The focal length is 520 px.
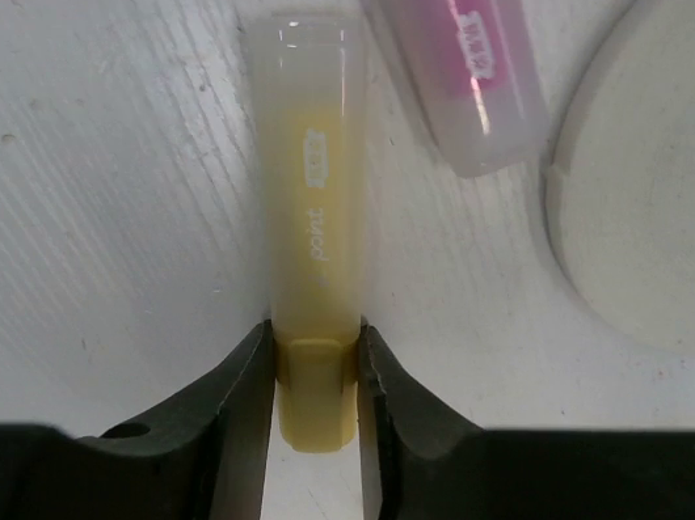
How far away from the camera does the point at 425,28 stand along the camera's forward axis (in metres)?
0.099

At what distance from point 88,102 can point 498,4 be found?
9.0 centimetres

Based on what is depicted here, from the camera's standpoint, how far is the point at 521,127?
117 mm

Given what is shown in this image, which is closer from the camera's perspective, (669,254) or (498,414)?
(669,254)

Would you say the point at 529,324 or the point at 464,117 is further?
the point at 529,324

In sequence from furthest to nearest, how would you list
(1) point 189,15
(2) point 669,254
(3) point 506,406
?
1. (3) point 506,406
2. (2) point 669,254
3. (1) point 189,15

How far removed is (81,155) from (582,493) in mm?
125

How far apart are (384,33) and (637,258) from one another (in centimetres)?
8.2

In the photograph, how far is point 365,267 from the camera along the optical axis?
0.448 ft

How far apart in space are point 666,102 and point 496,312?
64 mm

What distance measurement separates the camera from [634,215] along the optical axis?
12.3 cm

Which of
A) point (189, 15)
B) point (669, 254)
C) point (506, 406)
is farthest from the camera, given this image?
point (506, 406)

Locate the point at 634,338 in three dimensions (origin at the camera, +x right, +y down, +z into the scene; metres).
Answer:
(0.080, 0.022, 0.144)

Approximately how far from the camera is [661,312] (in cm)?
13.7

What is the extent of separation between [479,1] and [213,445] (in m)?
0.090

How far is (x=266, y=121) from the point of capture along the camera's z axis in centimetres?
11.5

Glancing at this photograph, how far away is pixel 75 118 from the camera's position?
0.385ft

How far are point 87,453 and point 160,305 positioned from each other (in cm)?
10.7

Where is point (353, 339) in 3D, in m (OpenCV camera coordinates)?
(0.002, 0.021, 0.137)

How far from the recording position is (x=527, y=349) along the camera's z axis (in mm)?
150

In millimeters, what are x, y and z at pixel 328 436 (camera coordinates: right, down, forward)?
(-6, 51, 146)

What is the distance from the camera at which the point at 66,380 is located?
0.154 metres

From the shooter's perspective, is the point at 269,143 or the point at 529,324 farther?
the point at 529,324
